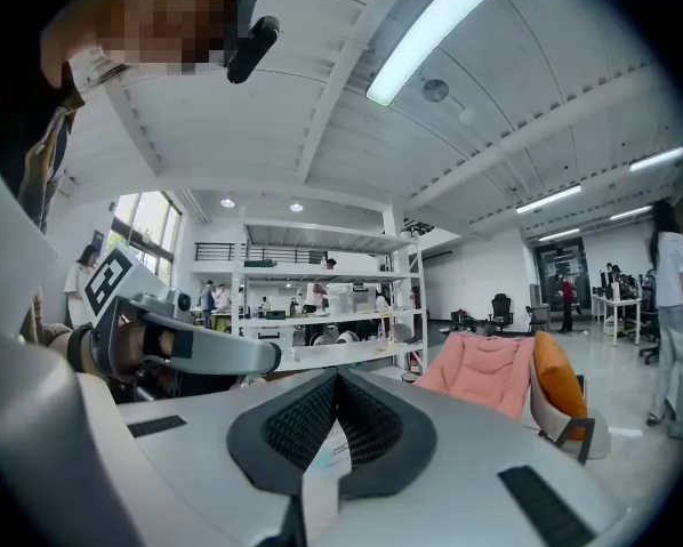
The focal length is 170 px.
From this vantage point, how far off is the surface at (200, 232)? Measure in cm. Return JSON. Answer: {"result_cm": 505.9}
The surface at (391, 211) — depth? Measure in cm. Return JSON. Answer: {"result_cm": 259.9}
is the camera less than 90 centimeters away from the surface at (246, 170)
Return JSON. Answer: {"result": false}
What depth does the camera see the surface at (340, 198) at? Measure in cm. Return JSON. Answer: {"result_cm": 244.3}
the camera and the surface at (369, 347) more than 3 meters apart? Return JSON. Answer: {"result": false}
